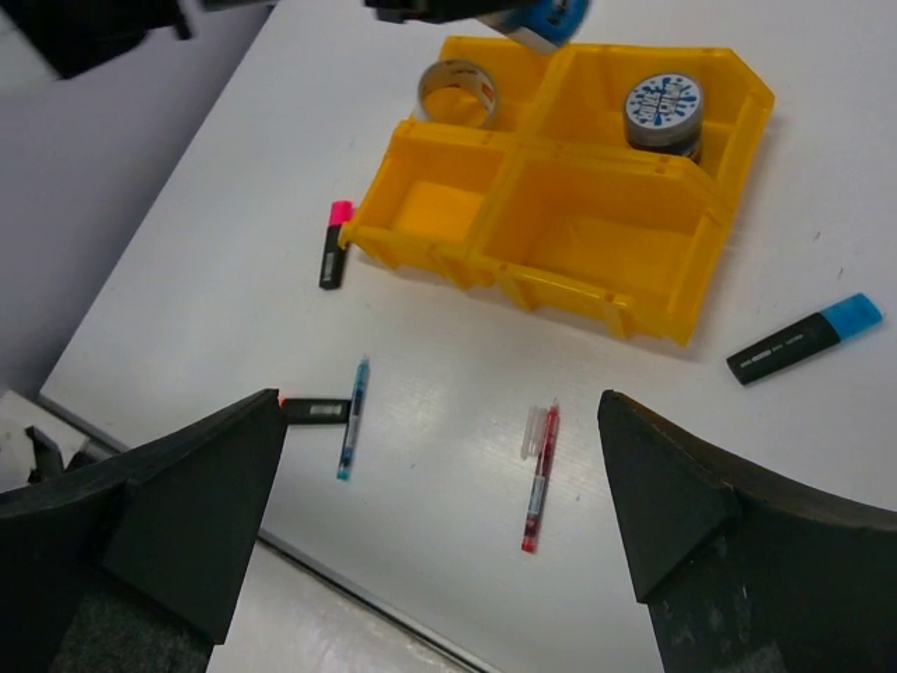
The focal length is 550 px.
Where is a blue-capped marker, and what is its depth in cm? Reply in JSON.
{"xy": [851, 316], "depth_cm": 39.3}
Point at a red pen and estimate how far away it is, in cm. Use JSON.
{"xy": [547, 456], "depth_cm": 44.6}
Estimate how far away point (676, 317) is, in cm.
40.9
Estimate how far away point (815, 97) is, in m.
0.48
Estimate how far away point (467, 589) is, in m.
0.43
